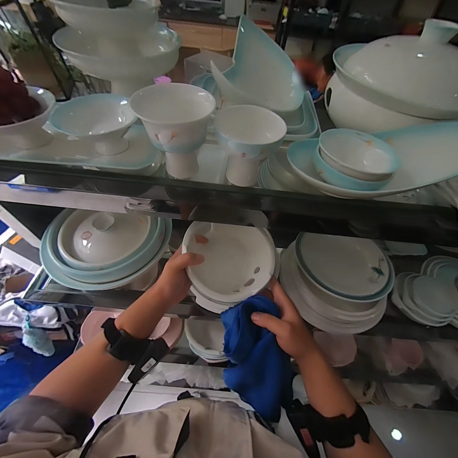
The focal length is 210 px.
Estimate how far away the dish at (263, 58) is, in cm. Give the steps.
Opposite edges: (235, 42), (302, 102)
Real size ~ 19.3 cm
Apparent size = sqrt((302 - 235)**2 + (102 - 42)**2) = 90 px
Depth = focal length * real size / apparent size = 210 * 19.3 / 90 = 45.0 cm
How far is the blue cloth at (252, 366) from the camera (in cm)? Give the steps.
Opposite edges: (249, 297), (277, 422)
Real size ~ 23.0 cm
Apparent size = sqrt((277 - 249)**2 + (422 - 297)**2) = 128 px
Depth = focal length * real size / apparent size = 210 * 23.0 / 128 = 37.7 cm
